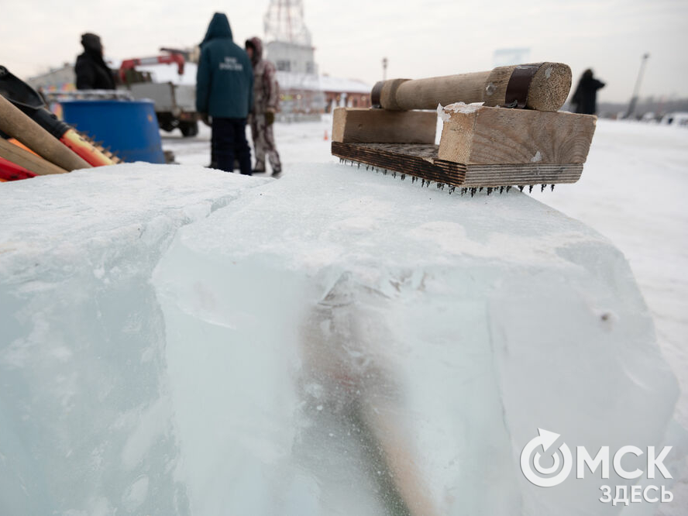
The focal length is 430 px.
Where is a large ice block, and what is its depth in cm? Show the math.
Position in the image: (401, 351)
Opposite edges: (169, 343), (669, 370)
Span in the image = √((669 - 169)² + (370 - 343)²) = 501 px
True span ≈ 55.0 cm
Distance = focal length · true span / span in the image = 430 · 55.0 / 501 = 47.2 cm
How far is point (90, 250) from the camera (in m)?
0.49
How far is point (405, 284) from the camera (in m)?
0.44
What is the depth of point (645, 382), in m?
0.44
